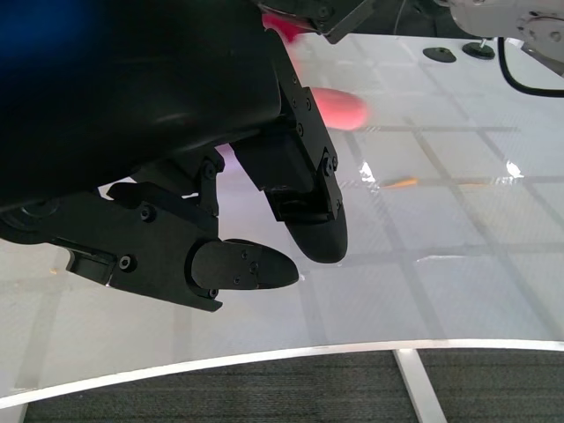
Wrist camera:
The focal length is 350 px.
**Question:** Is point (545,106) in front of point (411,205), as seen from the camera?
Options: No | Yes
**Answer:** No

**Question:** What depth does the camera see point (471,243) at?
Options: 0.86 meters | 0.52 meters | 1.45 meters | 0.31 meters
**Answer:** 0.31 meters

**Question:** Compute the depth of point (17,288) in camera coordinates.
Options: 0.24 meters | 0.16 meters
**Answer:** 0.24 meters

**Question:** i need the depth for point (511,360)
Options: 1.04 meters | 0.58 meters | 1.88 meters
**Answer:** 1.04 meters

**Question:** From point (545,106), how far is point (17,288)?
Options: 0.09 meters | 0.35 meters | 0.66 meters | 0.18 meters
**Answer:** 0.66 meters

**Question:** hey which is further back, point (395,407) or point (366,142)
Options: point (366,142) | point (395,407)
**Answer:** point (395,407)

